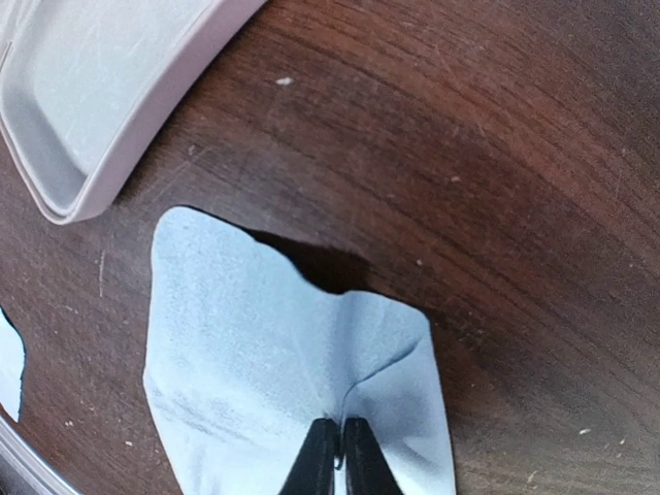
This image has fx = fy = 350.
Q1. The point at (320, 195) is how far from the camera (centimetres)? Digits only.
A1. 8

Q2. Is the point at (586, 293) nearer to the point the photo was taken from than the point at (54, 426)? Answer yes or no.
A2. Yes

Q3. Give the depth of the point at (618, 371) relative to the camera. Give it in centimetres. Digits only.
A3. 7

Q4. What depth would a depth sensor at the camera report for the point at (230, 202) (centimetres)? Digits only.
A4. 8

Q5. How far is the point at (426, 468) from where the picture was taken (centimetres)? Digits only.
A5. 9

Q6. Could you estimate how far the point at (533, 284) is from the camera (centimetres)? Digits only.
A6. 7

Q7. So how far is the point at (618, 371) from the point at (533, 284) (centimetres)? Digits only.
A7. 4

